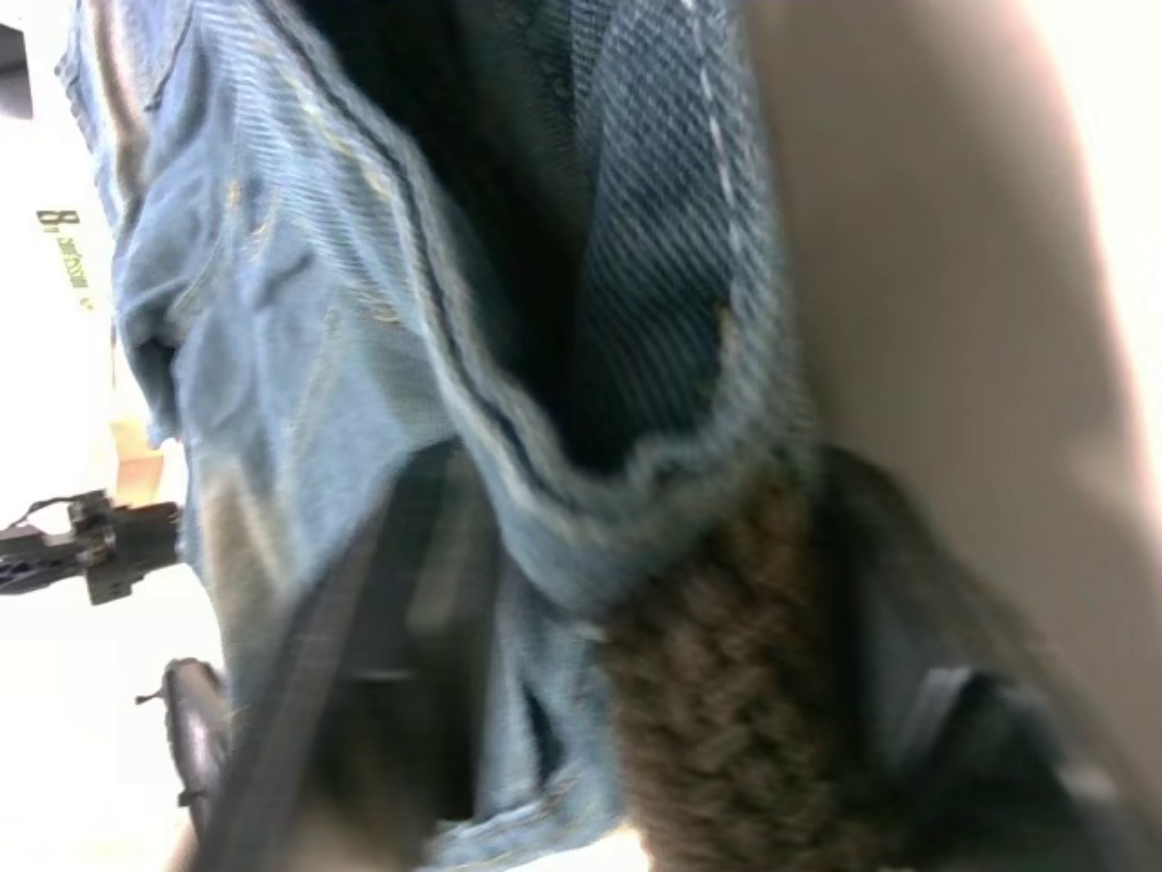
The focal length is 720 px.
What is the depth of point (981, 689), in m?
0.058
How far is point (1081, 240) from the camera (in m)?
0.076
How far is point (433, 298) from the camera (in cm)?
6.8
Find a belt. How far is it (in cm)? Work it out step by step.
Location: (727, 727)
Edges: (616, 724), (831, 666)
Size in pixels = sqrt((831 - 616)^2 + (724 - 666)^2) = 223 px
Real size ≈ 2.1 cm
Distance = focal length * real size / size in pixels = 720 * 2.1 / 223 = 6.8 cm
